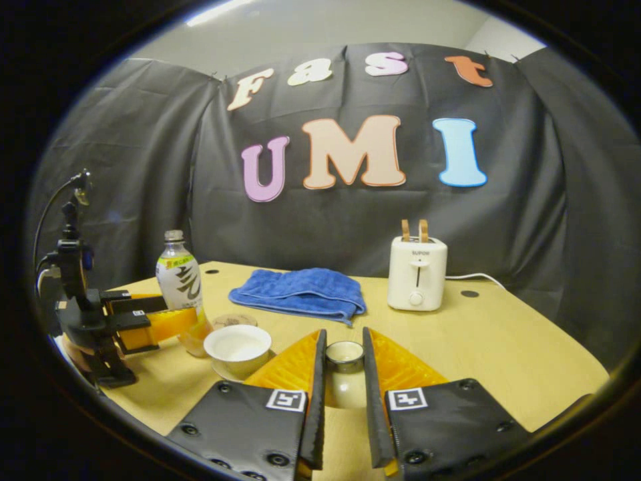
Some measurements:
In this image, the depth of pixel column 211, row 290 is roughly 55.8 cm.
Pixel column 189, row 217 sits 97.2 cm from the camera.
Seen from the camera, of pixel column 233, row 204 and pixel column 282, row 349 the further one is pixel column 233, row 204.
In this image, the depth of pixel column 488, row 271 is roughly 50.4 cm.
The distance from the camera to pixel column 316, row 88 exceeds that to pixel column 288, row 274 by 11.8 cm.
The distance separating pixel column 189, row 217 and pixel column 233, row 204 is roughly 30.9 cm.
